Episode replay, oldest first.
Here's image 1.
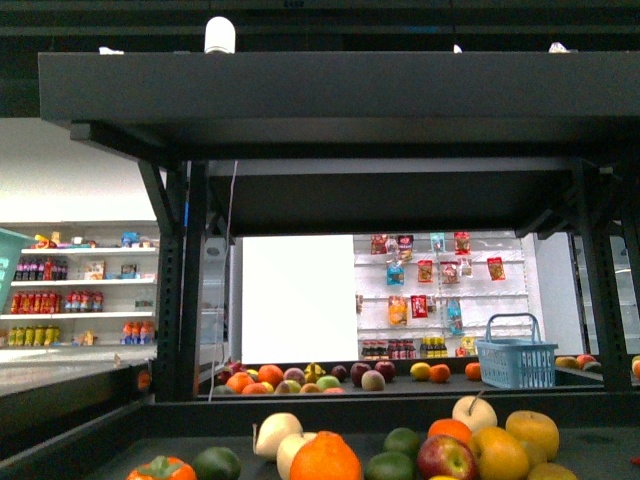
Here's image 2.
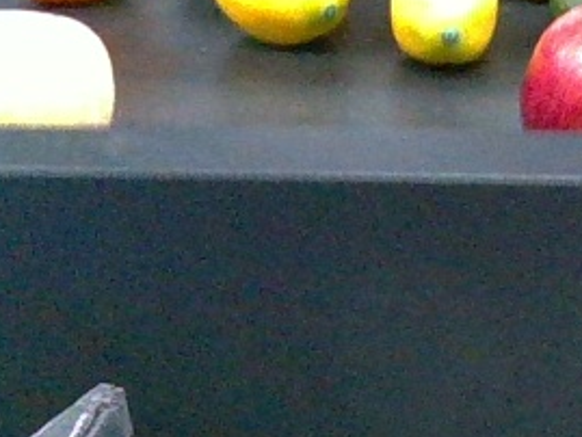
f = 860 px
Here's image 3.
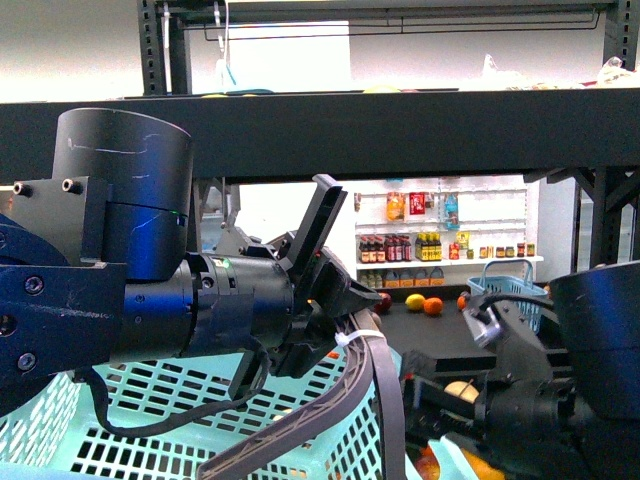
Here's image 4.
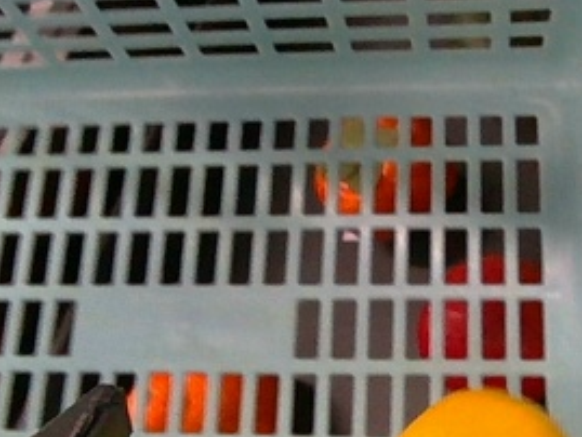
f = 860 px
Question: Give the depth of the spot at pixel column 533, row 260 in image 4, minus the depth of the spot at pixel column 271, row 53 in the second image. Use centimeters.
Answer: -12.9 centimetres

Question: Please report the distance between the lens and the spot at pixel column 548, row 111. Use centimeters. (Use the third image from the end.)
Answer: 28.7 centimetres

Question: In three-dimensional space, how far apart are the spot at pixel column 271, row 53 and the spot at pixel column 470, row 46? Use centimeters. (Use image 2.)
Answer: 10.7 centimetres

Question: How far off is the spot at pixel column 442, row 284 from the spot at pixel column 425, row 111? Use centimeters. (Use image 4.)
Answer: 7.3 centimetres

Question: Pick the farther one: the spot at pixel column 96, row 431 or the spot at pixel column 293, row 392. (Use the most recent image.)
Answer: the spot at pixel column 293, row 392

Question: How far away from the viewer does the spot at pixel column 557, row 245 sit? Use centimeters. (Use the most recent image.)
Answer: 32.6 centimetres

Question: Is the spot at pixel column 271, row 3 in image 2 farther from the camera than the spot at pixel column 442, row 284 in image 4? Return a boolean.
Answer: true

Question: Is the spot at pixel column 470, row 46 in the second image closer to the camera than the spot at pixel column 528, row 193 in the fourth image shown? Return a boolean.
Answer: false

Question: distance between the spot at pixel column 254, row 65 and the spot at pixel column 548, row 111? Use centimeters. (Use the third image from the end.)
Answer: 19.7 centimetres

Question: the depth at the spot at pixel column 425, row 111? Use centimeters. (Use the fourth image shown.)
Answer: 35.4 centimetres

